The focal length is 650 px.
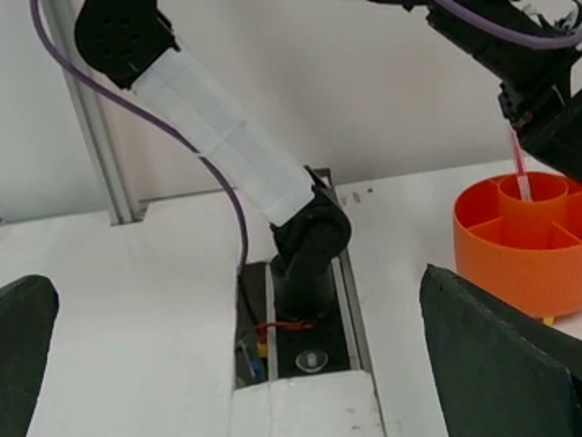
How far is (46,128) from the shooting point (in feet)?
3.044

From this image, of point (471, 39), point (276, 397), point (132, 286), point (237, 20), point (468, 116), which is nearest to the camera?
point (471, 39)

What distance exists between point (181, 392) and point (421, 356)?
9.05 inches

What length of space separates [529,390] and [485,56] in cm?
50.7

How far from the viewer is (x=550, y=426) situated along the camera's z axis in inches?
3.38

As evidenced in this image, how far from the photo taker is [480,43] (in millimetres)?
545

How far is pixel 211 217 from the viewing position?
0.897 meters

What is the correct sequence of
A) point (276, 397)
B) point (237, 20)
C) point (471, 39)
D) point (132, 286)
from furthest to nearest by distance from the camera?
point (237, 20)
point (132, 286)
point (276, 397)
point (471, 39)

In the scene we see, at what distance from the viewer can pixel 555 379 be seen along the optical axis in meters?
0.086

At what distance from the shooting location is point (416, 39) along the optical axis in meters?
0.867

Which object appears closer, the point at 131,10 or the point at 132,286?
the point at 131,10

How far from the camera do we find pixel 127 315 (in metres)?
0.734

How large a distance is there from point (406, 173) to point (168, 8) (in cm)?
41.3

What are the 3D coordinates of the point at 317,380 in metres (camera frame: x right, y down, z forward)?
(0.024, 0.150, 0.604)

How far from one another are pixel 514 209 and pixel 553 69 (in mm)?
136

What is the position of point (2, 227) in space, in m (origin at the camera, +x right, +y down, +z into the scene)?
(-0.438, 0.014, 0.956)

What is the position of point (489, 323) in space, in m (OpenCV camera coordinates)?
(0.033, 0.017, 0.108)

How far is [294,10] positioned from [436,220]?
328 millimetres

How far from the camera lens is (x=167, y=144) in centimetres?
93.3

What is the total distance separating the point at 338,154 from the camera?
0.948m

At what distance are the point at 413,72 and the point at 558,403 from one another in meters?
0.847

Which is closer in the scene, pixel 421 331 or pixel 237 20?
pixel 421 331

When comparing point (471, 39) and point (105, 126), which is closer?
point (471, 39)
